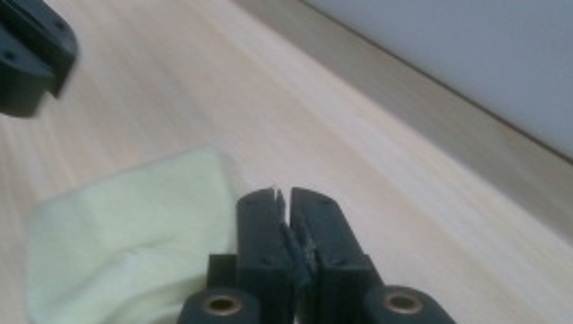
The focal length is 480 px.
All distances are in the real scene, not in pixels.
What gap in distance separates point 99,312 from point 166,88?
0.422 feet

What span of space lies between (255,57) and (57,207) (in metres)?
0.132

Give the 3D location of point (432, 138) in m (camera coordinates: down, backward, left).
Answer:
(-0.010, -0.220, -0.064)

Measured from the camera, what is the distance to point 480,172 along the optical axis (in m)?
0.205

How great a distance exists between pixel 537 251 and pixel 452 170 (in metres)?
0.045

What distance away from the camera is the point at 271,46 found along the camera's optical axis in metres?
0.272

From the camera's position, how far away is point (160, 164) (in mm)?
217

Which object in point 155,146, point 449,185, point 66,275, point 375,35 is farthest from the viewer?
point 375,35

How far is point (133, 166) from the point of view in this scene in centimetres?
21.7

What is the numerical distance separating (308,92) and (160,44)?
10.0cm

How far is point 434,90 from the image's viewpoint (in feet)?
0.789

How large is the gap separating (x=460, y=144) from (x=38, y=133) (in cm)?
20.5

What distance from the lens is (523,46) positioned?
0.608ft

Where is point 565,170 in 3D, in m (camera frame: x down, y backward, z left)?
(0.004, -0.204, -0.112)

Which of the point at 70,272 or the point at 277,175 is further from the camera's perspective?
the point at 277,175

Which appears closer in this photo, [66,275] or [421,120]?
[66,275]

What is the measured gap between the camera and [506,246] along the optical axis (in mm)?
182

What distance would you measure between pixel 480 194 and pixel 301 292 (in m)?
0.147

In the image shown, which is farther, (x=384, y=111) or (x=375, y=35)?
(x=375, y=35)

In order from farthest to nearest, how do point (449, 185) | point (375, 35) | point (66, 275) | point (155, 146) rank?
point (375, 35), point (155, 146), point (449, 185), point (66, 275)

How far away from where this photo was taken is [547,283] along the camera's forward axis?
0.563 ft

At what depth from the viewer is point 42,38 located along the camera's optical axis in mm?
134

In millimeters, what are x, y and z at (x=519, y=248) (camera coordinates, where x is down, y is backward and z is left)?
(32, -181, -85)
